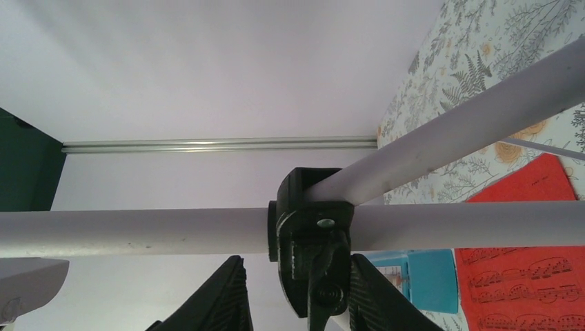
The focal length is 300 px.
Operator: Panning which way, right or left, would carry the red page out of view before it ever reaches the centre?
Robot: left
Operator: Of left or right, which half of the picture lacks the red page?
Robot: left
